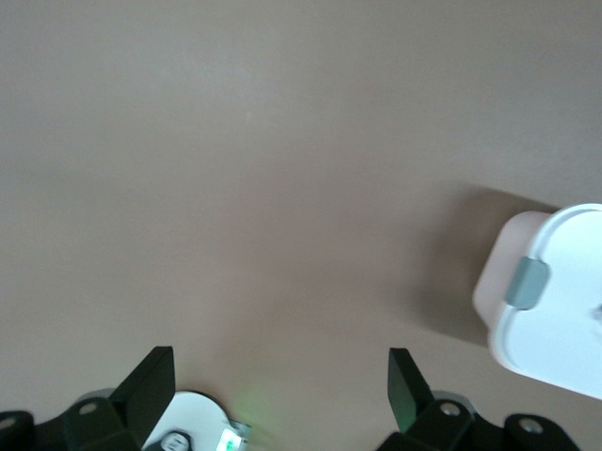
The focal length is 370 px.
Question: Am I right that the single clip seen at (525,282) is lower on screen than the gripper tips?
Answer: No.

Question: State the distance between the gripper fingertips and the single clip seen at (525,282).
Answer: Distance is 40.4 cm.

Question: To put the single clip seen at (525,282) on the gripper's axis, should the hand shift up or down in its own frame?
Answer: Move the gripper down.

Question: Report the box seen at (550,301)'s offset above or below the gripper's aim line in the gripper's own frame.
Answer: It's 5.5 cm down in the gripper's frame.

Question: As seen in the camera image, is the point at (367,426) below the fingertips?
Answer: Yes.

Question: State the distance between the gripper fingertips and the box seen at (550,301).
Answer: Distance is 44.1 cm.

